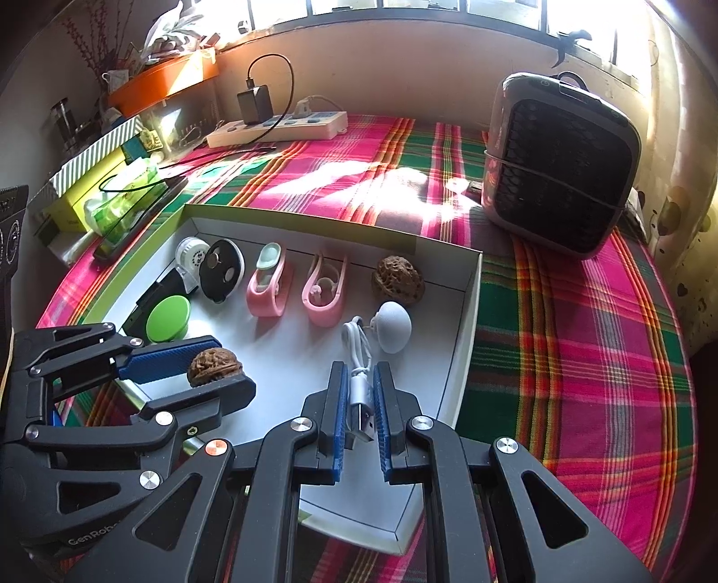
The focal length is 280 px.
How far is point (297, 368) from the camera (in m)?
0.145
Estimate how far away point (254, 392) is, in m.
0.119
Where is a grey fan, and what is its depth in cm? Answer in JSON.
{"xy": [561, 162], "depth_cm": 12.9}
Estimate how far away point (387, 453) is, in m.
0.072
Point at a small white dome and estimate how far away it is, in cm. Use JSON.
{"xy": [394, 326], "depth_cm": 13.2}
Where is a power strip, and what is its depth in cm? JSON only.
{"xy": [278, 128], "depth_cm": 34.7}
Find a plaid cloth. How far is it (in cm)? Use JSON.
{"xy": [561, 337], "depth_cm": 14.3}
